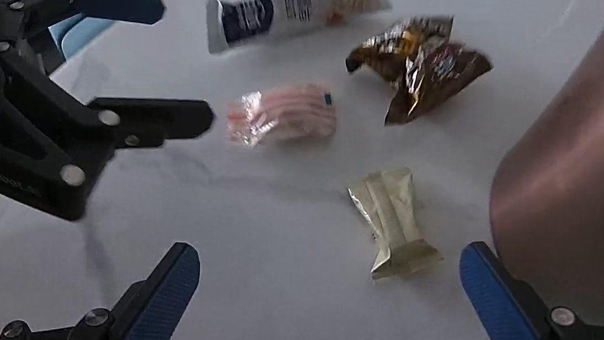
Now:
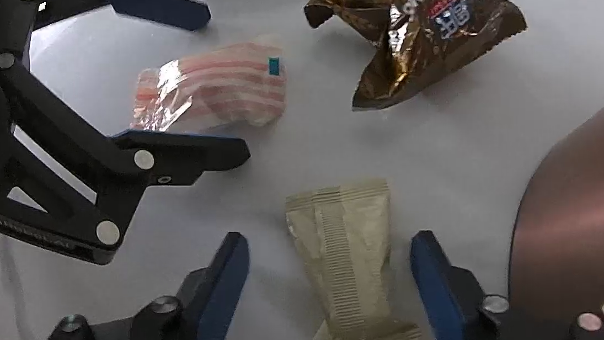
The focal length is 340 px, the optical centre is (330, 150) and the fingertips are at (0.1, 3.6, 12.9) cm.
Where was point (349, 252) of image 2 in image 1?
[392, 208]
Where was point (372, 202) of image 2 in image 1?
[402, 180]
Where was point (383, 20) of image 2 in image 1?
[399, 68]
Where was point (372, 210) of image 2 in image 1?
[402, 184]
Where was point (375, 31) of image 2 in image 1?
[393, 75]
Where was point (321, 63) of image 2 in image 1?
[355, 96]
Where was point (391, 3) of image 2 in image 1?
[406, 58]
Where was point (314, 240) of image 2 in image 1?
[369, 203]
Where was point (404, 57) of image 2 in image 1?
[416, 92]
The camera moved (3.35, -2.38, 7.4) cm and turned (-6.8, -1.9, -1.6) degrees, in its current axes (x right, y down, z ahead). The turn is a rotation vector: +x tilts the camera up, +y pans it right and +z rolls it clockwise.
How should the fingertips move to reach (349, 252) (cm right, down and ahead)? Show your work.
Same point in image 1: (392, 208)
Lens distortion: small
Corrected for the turn = (392, 208) rotated by (6.8, 1.9, 1.6) degrees = (402, 169)
Shift in y = 169 - 252 = -83 px
Pixels from centre = 169 - 150 = 19 px
Depth = (focal length * move down - pixels from centre * move ahead) / shift = (340 * (-2.38) - 19 * 7.4) / (-83) = (-809.2 - 140.6) / (-83) = -949.8 / (-83) = 11.4 cm
Right of the camera: about 0.7 cm
Down from the camera: about 3.6 cm
From the fingertips = (right, down, depth) - fingertips = (0.7, 3.6, 11.4) - (0.1, 3.6, 12.9) = (0.6, 0.0, -1.5) cm
If I closed now, would that point be between the fingertips? yes
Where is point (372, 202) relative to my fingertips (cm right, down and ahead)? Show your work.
Same point in image 1: (402, 180)
Lens distortion: small
Corrected for the turn = (402, 180) rotated by (6.8, 1.9, 1.6) degrees = (413, 142)
Shift in y = 142 - 202 = -60 px
Pixels from centre = 142 - 150 = -8 px
Depth = (focal length * move down - pixels from centre * move ahead) / shift = (340 * (-2.38) - (-8) * 7.4) / (-60) = (-809.2 - (-59.2)) / (-60) = -750 / (-60) = 12.5 cm
Right of the camera = (x - centre x) * depth / focal length = (372 - 330) * 12.5 / 340 = 1.5 cm
Down from the camera = (y - centre y) * depth / focal length = (202 - 150) * 12.5 / 340 = 1.9 cm
From the fingertips = (right, down, depth) - fingertips = (1.5, 1.9, 12.5) - (0.1, 3.6, 12.9) = (1.4, -1.7, -0.4) cm
If I closed now, would that point be between the fingertips? maybe
